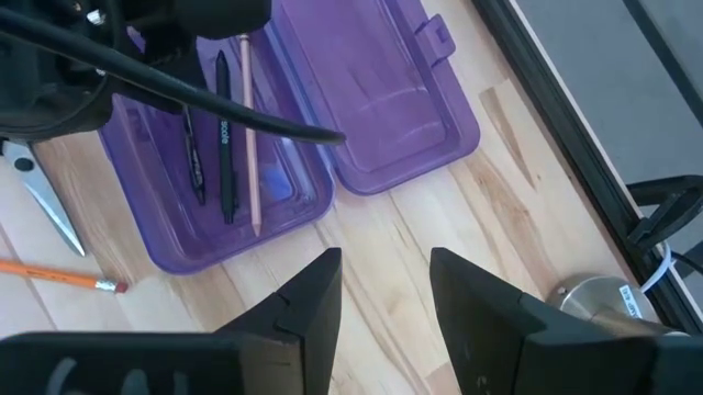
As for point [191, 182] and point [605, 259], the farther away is point [605, 259].
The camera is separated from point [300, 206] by 0.294 m.
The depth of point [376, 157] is 0.310 m.
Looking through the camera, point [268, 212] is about 0.291 m away.
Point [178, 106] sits 0.263 m from the camera.
